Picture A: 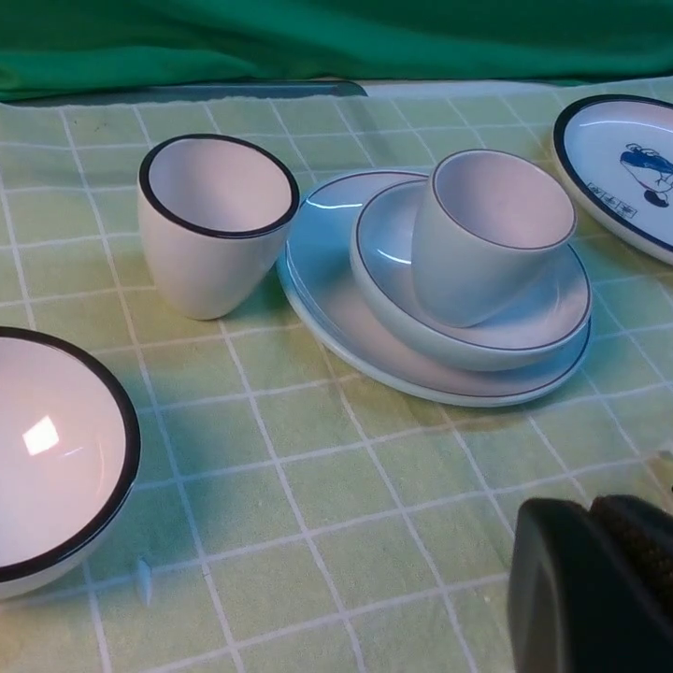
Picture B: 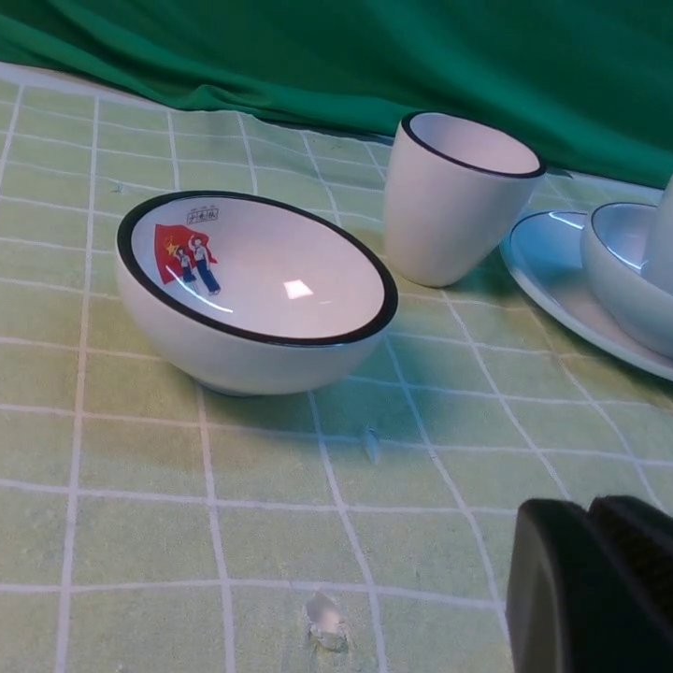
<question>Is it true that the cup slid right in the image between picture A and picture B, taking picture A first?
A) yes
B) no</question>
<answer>A</answer>
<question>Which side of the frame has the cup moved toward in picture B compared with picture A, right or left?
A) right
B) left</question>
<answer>A</answer>
